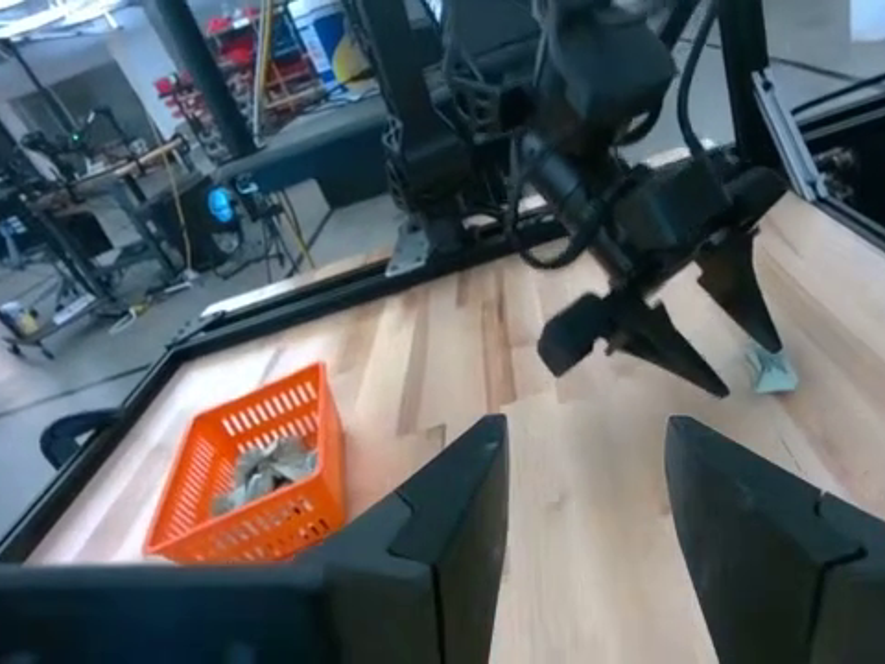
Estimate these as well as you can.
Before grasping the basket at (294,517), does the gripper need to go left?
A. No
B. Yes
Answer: B
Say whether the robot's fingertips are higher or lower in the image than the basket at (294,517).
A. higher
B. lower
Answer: A
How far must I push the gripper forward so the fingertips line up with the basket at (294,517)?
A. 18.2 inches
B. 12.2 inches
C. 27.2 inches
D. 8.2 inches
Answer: D
